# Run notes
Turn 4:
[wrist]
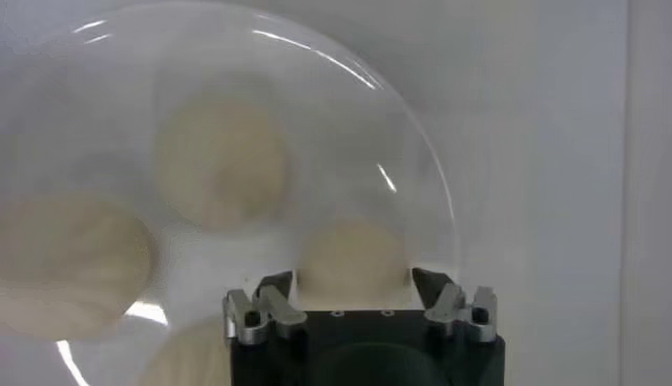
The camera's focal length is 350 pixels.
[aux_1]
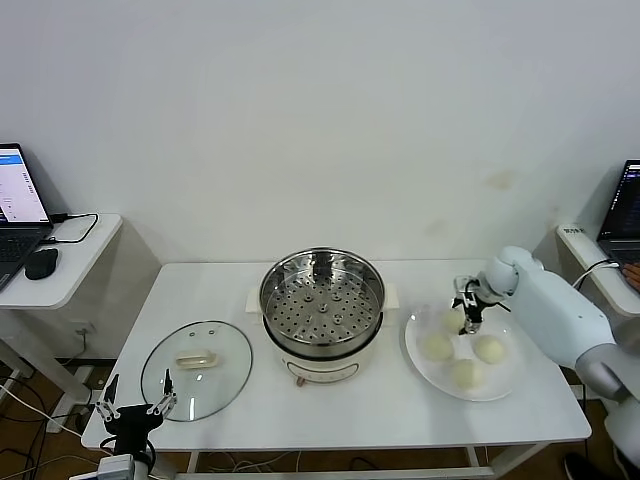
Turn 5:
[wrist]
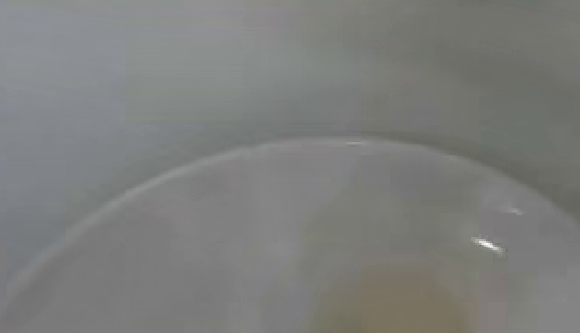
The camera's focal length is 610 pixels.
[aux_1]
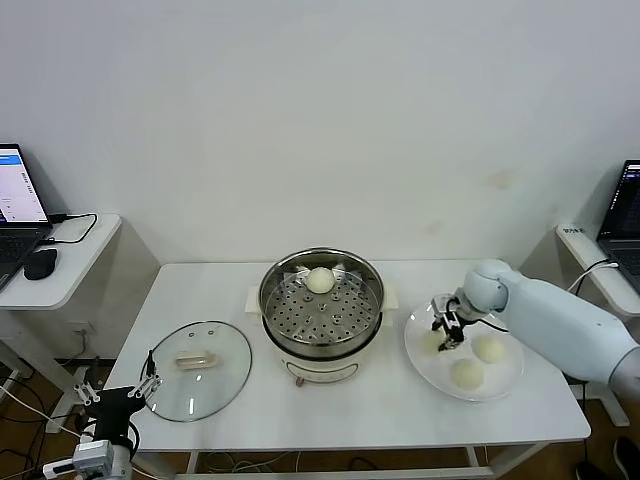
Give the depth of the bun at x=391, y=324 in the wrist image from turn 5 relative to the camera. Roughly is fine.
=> I'd say 25 cm.
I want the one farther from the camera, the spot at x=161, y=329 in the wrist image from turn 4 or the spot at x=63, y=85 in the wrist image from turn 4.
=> Looks like the spot at x=161, y=329 in the wrist image from turn 4.
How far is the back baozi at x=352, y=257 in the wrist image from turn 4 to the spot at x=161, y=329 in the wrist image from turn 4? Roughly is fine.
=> roughly 13 cm
